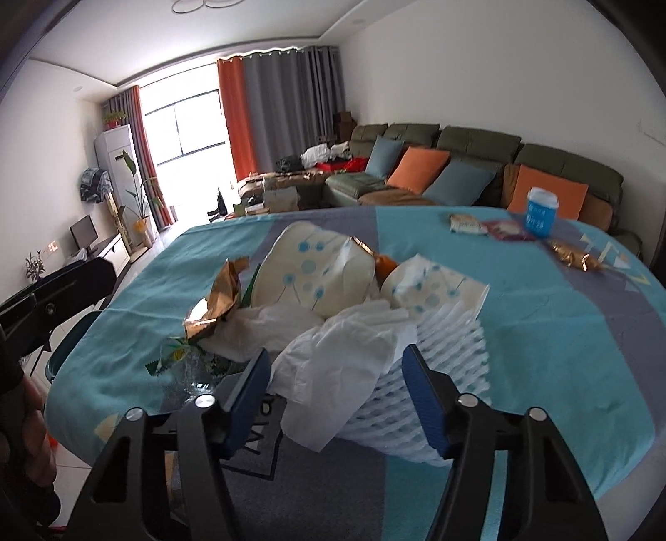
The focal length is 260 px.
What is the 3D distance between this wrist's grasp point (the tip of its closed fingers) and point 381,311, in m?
0.05

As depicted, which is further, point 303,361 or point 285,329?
point 285,329

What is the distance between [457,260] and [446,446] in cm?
27.0

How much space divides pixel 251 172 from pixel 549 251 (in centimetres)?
377.3

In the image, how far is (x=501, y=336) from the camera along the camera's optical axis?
0.18 m

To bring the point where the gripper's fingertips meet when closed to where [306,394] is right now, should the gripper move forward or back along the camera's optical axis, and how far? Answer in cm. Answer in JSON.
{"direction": "back", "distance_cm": 2.1}

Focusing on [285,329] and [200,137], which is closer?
[285,329]

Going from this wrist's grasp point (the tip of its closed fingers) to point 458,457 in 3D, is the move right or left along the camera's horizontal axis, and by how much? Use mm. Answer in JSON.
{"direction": "right", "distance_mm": 32}

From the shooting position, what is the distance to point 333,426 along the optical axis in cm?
10.6

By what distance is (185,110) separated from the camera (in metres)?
2.60

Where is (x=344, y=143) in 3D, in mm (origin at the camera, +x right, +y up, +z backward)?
(124, 1885, -2939)

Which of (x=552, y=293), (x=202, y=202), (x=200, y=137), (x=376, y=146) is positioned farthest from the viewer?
(x=202, y=202)

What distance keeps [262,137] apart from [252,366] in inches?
154.47

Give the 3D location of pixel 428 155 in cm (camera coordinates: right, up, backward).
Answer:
(69.6, 99.6, -163.6)

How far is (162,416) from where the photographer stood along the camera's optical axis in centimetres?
6.4

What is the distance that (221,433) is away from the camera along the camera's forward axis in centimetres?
6.1

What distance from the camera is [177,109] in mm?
2541

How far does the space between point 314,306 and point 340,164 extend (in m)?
2.75

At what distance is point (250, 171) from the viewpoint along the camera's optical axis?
333.0 cm

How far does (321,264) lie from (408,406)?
12.0 cm

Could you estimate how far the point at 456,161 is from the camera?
1465 mm

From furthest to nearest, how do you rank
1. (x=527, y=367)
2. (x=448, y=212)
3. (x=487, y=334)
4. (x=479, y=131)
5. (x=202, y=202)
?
(x=202, y=202) → (x=479, y=131) → (x=448, y=212) → (x=487, y=334) → (x=527, y=367)

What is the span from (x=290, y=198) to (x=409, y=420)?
118.5 cm

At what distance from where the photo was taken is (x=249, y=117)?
291.4cm

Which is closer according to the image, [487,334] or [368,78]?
[487,334]

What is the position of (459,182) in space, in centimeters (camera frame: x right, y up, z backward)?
(78.6, 66.9, -138.2)

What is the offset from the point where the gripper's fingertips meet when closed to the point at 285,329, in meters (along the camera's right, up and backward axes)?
(-0.034, 0.010, -0.035)
